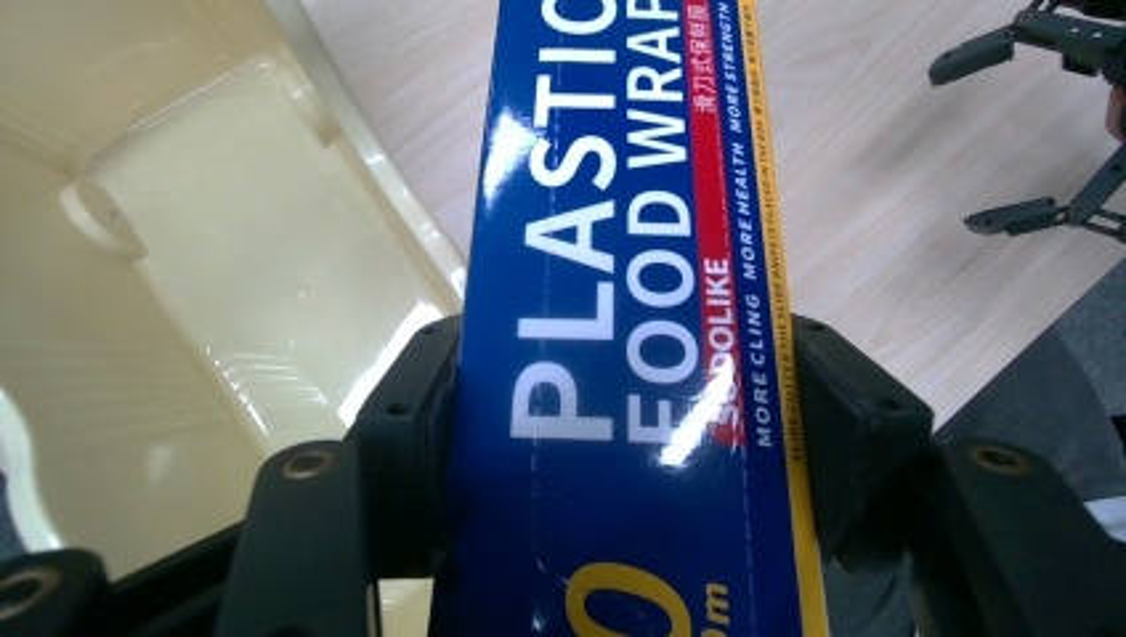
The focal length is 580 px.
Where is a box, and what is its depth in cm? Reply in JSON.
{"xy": [630, 521], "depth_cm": 7.9}
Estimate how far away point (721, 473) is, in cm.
8.2
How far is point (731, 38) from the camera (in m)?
0.12
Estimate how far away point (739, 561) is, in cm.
7.7
